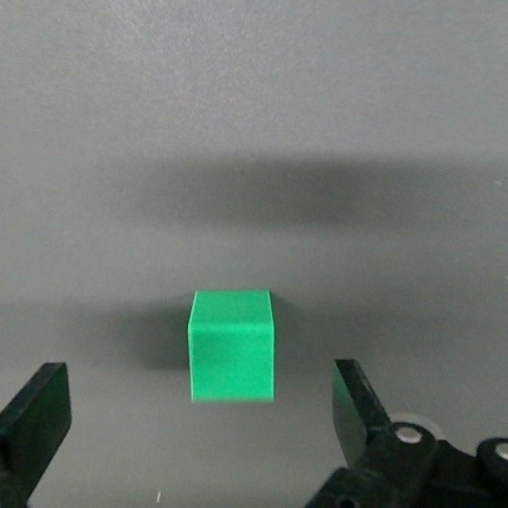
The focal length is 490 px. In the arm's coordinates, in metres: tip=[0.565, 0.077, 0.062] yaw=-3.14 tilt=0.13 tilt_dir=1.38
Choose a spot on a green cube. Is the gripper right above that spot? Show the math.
Green cube: at (231, 326)
Where the gripper would land: (209, 352)
Offset right in the picture ≈ 0.009 m
Offset up in the picture ≈ 0.011 m
Picture right, in the arm's axes = (cos(yaw), sin(yaw)) = (cos(-3.14), sin(-3.14)) = (-1.000, -0.002)
Picture up, in the arm's axes = (-sin(yaw), cos(yaw)) = (0.002, -1.000)
Move = offset right × picture right + offset up × picture up = 0.009 × (-1.000, -0.002) + 0.011 × (0.002, -1.000) = (-0.009, -0.011) m
Target = tip + move = (0.565, 0.077) + (-0.009, -0.011) = (0.556, 0.066) m
Distance to move = √((-0.009)² + (-0.011)²) = 0.014 m
Lined up (within 0.02 m)? 0.014 < 0.02, so yes
